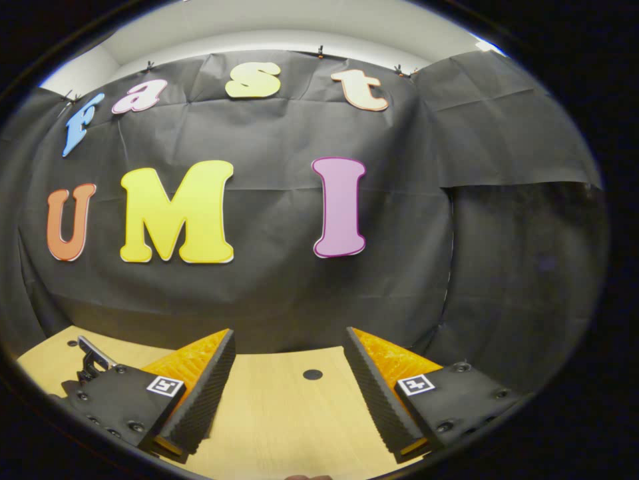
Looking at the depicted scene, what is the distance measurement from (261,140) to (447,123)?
2.450 feet

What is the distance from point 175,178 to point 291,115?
45.7 cm

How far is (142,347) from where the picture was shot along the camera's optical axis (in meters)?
0.506

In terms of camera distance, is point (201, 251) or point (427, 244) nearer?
point (201, 251)

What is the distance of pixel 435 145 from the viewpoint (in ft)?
2.367

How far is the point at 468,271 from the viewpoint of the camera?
0.681m

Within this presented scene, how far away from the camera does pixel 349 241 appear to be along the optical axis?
2.099 ft

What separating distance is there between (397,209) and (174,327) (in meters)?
0.881

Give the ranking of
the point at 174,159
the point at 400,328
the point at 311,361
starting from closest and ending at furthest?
the point at 174,159 < the point at 311,361 < the point at 400,328

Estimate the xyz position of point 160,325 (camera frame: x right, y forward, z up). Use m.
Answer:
(-0.520, 0.516, -0.328)

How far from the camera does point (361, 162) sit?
649mm

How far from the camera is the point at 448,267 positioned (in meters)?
0.762

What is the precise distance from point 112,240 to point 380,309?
972 mm

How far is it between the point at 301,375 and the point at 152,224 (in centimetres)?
69.8

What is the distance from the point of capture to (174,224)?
51.2cm

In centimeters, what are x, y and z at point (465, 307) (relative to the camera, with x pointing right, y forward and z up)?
(59.7, 67.2, -29.3)

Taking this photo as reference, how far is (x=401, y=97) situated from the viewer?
70.1 cm

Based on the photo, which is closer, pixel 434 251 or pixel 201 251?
pixel 201 251

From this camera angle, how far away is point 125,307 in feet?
1.522

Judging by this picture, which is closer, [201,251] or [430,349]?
[201,251]

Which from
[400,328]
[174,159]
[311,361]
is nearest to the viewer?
[174,159]

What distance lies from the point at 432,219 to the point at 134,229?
103.0cm

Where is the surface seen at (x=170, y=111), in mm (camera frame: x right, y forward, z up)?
(-510, 497, 544)
